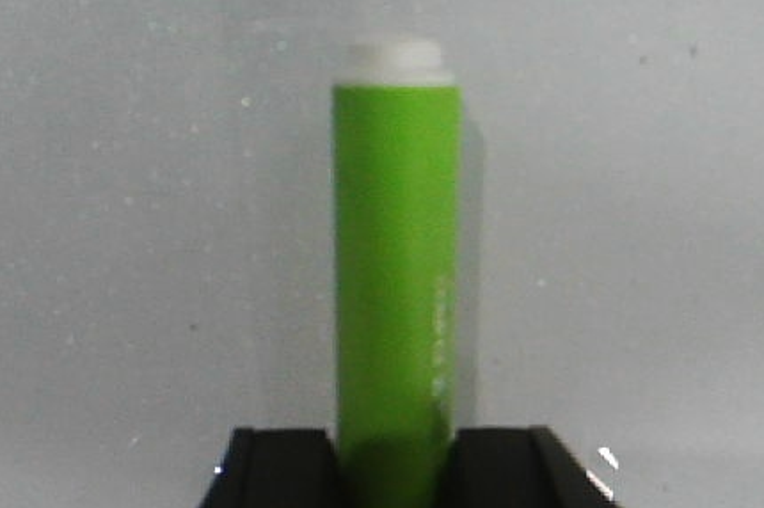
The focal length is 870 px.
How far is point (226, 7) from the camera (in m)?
0.111
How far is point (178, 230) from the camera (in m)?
0.117
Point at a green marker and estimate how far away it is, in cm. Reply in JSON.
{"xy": [397, 103], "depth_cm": 9.5}
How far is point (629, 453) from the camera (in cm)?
12.2
